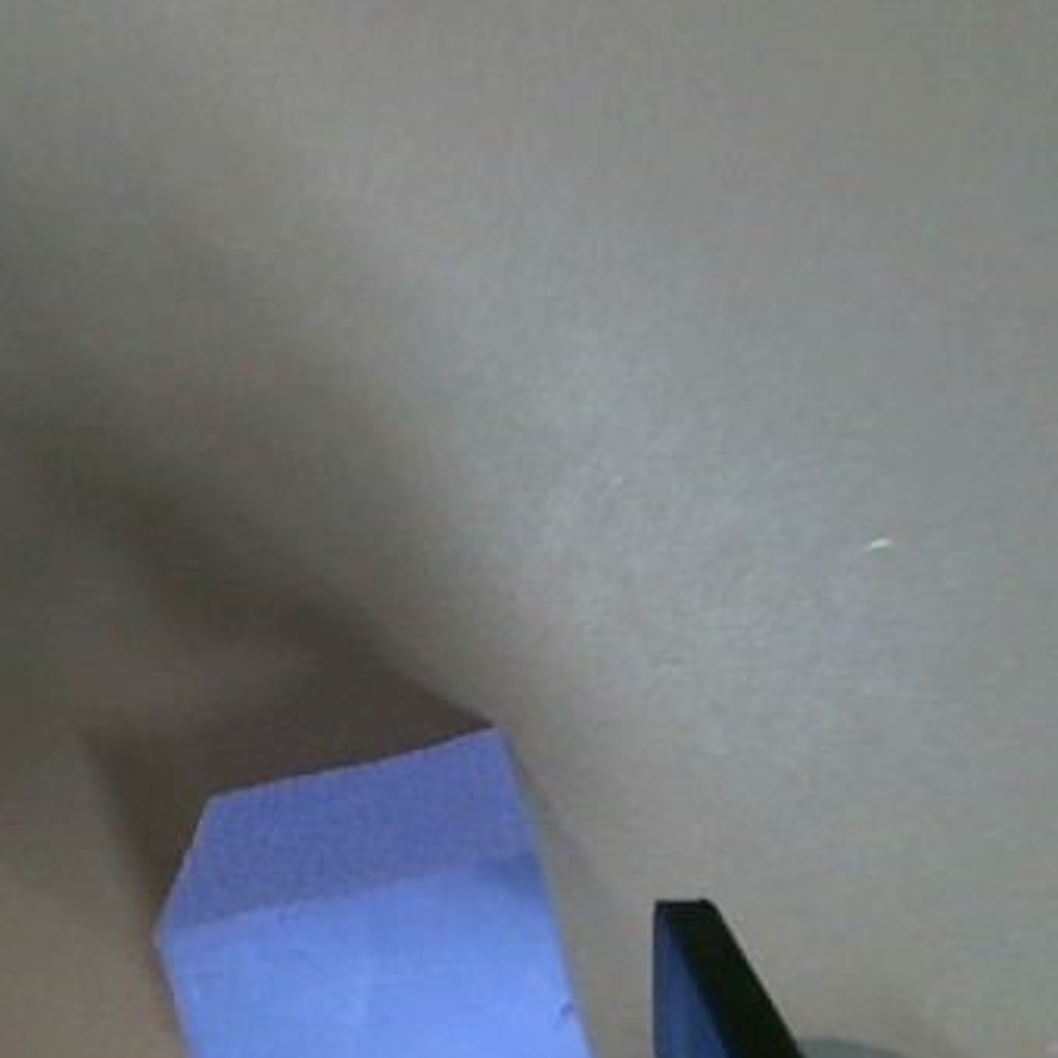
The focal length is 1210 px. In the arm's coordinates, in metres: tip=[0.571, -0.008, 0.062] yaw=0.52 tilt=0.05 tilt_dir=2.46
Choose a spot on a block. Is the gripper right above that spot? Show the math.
Block: at (356, 928)
Going straight down, the gripper lands at: (310, 865)
Error right in the image ≈ 0.008 m
Error up in the image ≈ -0.006 m
Image right, in the arm's axes = (cos(yaw), sin(yaw)) = (cos(0.52), sin(0.52)) = (0.868, 0.497)
Image up, in the arm's axes = (-sin(yaw), cos(yaw)) = (-0.497, 0.868)
Move = error right · image right + error up · image up = 0.008 · (0.868, 0.497) + (-0.006) · (-0.497, 0.868) = (0.010, -0.001) m
Goal = tip + move = (0.571, -0.008) + (0.010, -0.001) = (0.581, -0.009) m
Length of the move = √(0.010² + (-0.001)²) = 0.010 m
Lined up (within 0.02 m)? 0.010 < 0.02, so yes
